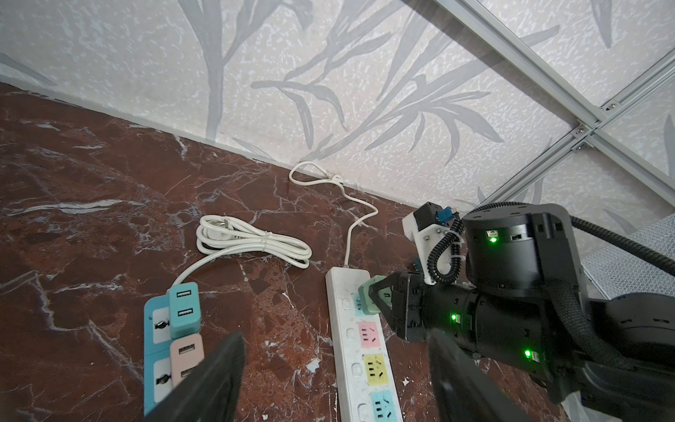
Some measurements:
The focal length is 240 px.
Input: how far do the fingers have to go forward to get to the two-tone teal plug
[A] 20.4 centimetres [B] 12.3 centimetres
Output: B
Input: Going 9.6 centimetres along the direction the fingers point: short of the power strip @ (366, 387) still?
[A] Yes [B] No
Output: A
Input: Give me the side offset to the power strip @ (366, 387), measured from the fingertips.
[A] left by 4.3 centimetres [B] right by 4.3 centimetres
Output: B
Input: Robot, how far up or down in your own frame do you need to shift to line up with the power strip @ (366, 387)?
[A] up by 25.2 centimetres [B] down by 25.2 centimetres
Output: B
